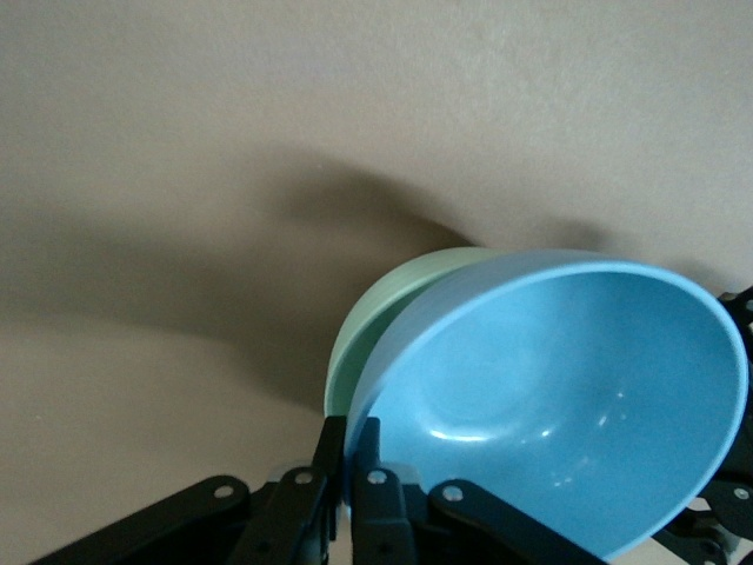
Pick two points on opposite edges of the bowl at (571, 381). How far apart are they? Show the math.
Physical span ≈ 12.1 cm
Opposite edges: (387, 327), (728, 447)
Span in pixels = sqrt((728 - 387)^2 + (447 - 327)^2) = 361 px
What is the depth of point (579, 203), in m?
0.23
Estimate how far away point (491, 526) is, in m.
0.10
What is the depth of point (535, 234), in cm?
23.9
